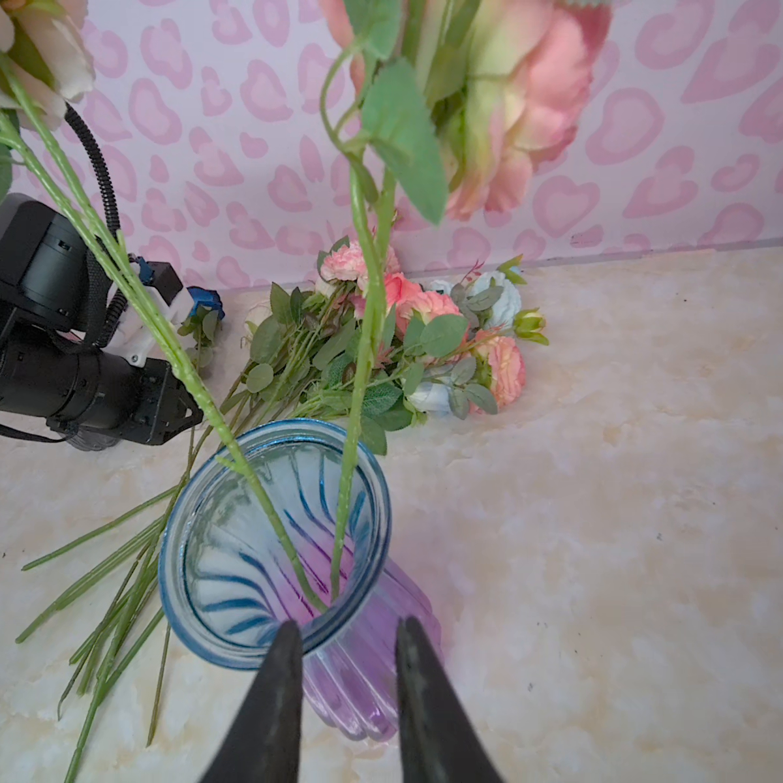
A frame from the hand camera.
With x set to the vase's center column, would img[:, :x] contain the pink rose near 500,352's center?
no
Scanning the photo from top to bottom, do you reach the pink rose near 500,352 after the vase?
no
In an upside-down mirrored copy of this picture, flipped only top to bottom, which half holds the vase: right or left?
left
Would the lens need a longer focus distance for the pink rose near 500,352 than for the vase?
yes
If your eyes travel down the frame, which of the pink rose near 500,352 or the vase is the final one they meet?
the vase
